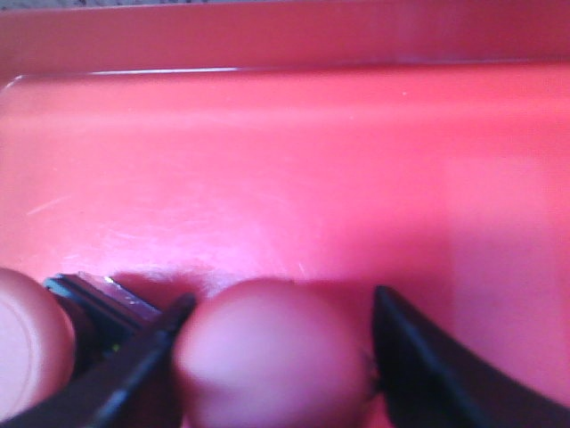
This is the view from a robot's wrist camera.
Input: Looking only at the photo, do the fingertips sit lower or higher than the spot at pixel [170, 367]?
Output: Higher.
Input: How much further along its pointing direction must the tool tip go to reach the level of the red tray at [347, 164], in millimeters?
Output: 66 mm.
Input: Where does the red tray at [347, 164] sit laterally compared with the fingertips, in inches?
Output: Right: 0.9 in.
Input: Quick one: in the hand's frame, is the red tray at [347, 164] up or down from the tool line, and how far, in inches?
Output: Up: 1.0 in.
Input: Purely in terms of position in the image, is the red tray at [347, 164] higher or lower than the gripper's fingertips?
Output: Higher.
